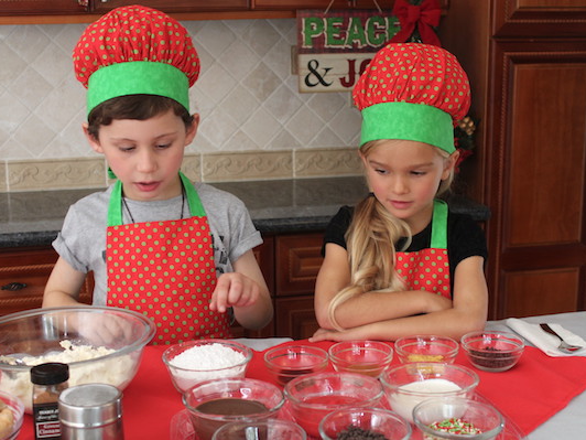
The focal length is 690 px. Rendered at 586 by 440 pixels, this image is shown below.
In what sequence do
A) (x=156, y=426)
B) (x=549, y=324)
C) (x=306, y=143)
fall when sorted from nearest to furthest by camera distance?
(x=156, y=426), (x=549, y=324), (x=306, y=143)

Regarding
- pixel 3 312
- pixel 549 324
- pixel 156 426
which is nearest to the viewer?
pixel 156 426

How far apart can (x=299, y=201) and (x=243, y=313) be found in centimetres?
104

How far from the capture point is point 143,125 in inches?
52.5

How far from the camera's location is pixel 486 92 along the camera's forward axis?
2.38 metres

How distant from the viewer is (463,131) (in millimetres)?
2400

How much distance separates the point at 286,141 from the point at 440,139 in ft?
4.74

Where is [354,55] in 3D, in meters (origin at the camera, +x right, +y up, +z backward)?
(0.22, 0.60, -2.53)

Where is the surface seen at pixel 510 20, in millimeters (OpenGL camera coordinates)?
(735, 673, -2351)

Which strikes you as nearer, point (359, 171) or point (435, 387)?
point (435, 387)

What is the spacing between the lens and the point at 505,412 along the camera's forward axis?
39.7 inches

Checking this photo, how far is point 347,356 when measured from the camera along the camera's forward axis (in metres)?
1.13

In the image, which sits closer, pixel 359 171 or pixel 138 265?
pixel 138 265

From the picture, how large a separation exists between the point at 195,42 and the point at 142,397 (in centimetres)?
189

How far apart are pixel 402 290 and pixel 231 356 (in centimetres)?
55

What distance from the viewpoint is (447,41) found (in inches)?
105

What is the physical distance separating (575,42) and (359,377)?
187cm

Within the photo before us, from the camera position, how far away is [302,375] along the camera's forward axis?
3.50 feet

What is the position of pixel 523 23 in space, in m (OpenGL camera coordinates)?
(0.78, 0.67, -2.37)

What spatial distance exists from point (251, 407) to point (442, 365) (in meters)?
0.32

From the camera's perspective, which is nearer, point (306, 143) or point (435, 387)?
point (435, 387)

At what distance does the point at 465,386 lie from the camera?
3.30 ft

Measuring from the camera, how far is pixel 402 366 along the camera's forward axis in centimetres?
105
